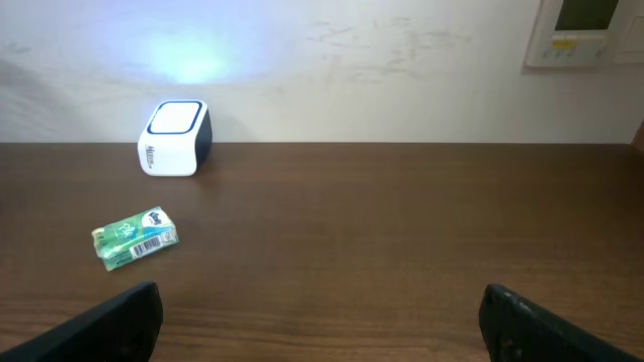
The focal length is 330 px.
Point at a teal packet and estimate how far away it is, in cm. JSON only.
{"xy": [142, 234], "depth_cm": 34.7}
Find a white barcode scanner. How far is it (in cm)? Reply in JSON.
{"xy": [175, 141], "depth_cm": 49.4}
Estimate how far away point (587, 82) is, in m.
0.556
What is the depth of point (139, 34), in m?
0.549
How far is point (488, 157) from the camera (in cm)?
56.5
